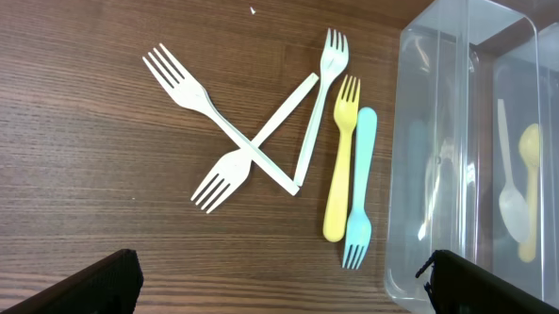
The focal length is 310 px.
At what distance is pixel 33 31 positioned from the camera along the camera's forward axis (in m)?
0.24

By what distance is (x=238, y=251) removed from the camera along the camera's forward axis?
0.26 metres

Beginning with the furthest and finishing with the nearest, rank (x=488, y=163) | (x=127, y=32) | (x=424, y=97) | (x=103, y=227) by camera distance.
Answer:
(x=488, y=163) → (x=424, y=97) → (x=127, y=32) → (x=103, y=227)

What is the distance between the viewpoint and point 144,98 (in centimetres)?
25.9

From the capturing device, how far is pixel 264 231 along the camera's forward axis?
0.27 m

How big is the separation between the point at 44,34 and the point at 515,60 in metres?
0.49

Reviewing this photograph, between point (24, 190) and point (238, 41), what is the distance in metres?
0.21

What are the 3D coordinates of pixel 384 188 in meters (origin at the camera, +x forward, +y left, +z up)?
(0.306, -0.106, -0.031)

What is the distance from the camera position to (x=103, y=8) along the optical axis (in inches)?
10.30

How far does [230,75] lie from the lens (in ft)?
0.92

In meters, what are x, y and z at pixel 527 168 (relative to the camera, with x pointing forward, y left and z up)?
(0.345, -0.288, -0.013)

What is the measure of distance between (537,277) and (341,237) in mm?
245

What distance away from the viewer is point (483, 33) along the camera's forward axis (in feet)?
1.09

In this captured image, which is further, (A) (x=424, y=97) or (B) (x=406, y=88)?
(B) (x=406, y=88)

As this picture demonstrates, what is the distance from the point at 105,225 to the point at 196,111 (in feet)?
0.38

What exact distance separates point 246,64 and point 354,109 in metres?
0.11

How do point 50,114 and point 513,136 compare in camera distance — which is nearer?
point 50,114

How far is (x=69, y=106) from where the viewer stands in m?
0.24

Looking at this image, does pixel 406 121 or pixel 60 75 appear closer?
pixel 60 75

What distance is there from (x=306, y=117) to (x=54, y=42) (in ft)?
0.72

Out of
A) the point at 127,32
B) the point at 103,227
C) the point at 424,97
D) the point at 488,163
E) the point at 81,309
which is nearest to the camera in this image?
the point at 81,309

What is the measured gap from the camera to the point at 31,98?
0.779 ft

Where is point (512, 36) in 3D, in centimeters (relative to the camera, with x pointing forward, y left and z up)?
(32.7, -25.6, 13.3)
